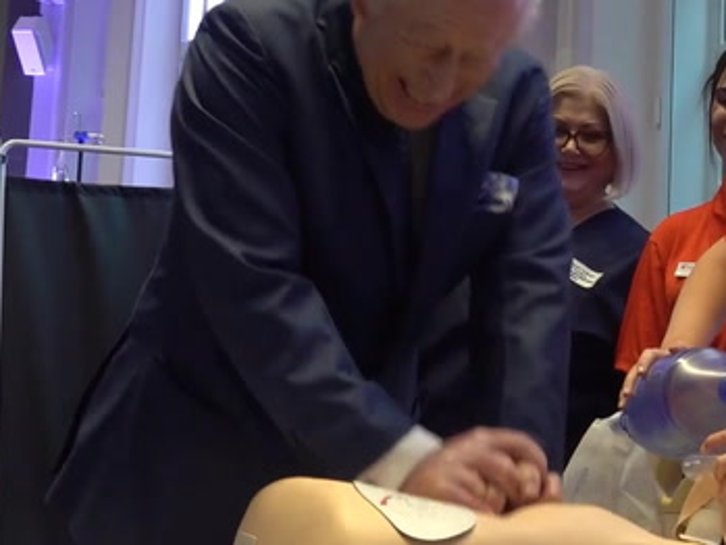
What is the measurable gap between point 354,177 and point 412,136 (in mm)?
93

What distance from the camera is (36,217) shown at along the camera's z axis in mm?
3379

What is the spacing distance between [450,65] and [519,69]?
243 millimetres

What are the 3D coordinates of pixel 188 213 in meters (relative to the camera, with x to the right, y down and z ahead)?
(-0.18, -0.06, 1.51)

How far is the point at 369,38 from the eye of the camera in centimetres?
152

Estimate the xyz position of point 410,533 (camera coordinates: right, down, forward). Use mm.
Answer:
(38, 202, 1125)

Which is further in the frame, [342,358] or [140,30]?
[140,30]

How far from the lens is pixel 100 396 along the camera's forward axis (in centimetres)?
165

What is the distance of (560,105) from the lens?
274 cm

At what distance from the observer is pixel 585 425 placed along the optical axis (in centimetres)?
249

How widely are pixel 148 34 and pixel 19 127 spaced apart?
1.77 metres

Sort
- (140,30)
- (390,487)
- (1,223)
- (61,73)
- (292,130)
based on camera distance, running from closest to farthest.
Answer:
(390,487) → (292,130) → (1,223) → (140,30) → (61,73)

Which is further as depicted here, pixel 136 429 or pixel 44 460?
pixel 44 460

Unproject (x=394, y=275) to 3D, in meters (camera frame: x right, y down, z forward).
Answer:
(0.03, 0.00, 1.60)

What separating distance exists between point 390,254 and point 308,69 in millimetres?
219

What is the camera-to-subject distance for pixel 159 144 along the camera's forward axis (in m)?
7.06

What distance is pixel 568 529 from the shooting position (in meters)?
1.17

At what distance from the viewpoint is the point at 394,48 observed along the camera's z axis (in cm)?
148

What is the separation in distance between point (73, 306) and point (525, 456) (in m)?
2.28

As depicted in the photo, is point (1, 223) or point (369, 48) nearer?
point (369, 48)

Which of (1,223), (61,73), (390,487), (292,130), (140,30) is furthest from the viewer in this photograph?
(61,73)

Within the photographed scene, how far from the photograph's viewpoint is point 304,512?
46.9 inches

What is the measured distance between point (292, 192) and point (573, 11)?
95.4 inches
